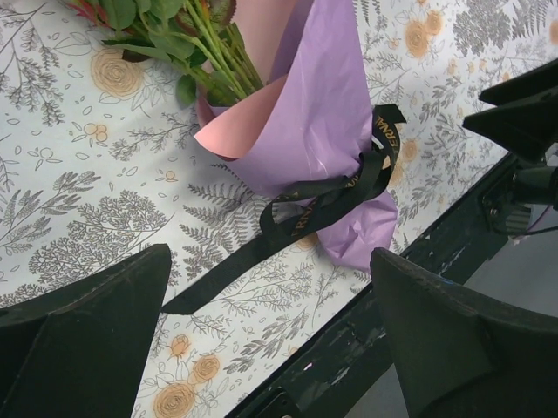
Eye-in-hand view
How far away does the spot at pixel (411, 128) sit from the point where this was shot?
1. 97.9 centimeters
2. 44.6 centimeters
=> 2. 44.6 centimeters
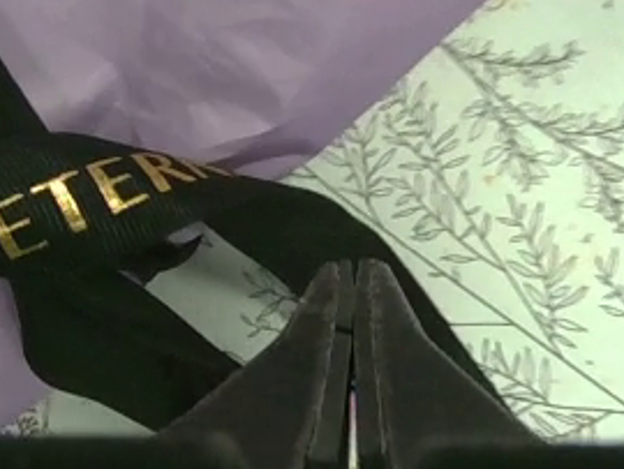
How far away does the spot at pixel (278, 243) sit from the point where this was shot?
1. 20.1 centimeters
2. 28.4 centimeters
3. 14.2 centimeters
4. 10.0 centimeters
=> 1. 20.1 centimeters
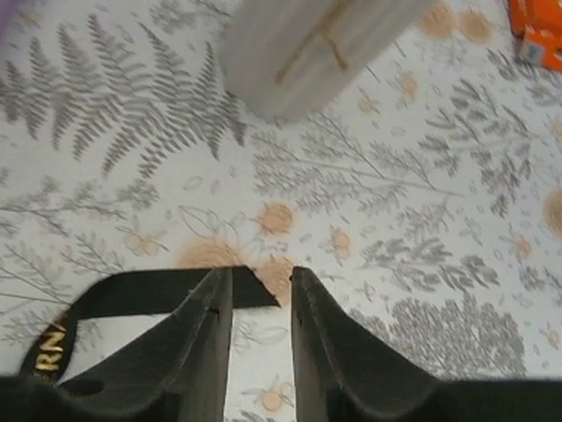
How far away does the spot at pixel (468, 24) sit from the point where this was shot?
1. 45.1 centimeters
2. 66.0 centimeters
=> 1. 45.1 centimeters
